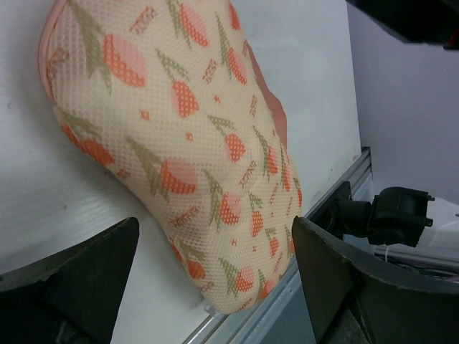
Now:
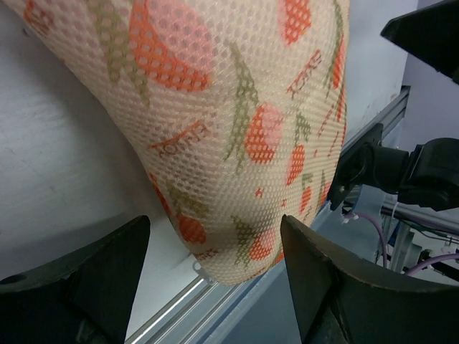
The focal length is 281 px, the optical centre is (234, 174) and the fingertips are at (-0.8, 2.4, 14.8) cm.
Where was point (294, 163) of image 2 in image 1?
[255, 222]
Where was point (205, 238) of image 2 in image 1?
[204, 274]
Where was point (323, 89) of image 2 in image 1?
[264, 177]
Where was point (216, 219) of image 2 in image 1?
[210, 261]
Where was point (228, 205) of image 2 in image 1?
[215, 251]
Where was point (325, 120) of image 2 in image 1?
[273, 193]
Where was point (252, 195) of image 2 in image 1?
[229, 244]
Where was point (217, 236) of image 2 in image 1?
[212, 272]
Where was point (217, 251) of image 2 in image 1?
[214, 283]
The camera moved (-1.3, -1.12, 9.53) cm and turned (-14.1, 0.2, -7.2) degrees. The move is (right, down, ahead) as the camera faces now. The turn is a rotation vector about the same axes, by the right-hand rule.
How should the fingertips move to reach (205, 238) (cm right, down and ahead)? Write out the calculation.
Match in image 1: (204, 274)
Lens distortion: small
Without the rotation = (204, 274) rotated by (14.1, -0.2, 7.2) degrees = (197, 197)
Disparity in y = 197 - 238 = -41 px
Pixels from centre = 197 - 174 = 23 px
Depth = (focal length * move down - pixels from centre * move ahead) / disparity = (281 * (-1.12) - 23 * 9.53) / (-41) = (-314.72 - 219.19) / (-41) = -533.91 / (-41) = 13.0 cm
Right of the camera = (x - centre x) * depth / focal length = (205 - 234) * 13.0 / 281 = -1.3 cm
Down from the camera = (y - centre y) * depth / focal length = (238 - 174) * 13.0 / 281 = 3.0 cm
From the fingertips = (right, down, depth) - fingertips = (-1.3, 3.0, 13.0) - (-0.8, 2.4, 14.8) = (-0.5, 0.6, -1.8) cm
Would closing now pinch that exact spot? yes
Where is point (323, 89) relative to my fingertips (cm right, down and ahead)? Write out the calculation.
Match in image 1: (264, 177)
Lens distortion: small
Without the rotation = (264, 177) rotated by (14.1, -0.2, 7.2) degrees = (268, 111)
Disparity in x = 268 - 323 = -55 px
Pixels from centre = 268 - 234 = 34 px
Depth = (focal length * move right - pixels from centre * move ahead) / disparity = (281 * (-1.3) - 34 * 9.53) / (-55) = (-365.3 - 324.02) / (-55) = -689.32 / (-55) = 12.5 cm
Right of the camera = (x - centre x) * depth / focal length = (323 - 234) * 12.5 / 281 = 4.0 cm
Down from the camera = (y - centre y) * depth / focal length = (89 - 174) * 12.5 / 281 = -3.8 cm
From the fingertips = (right, down, depth) - fingertips = (4.0, -3.8, 12.5) - (-0.8, 2.4, 14.8) = (4.8, -6.2, -2.3) cm
Would closing now pinch that exact spot? no
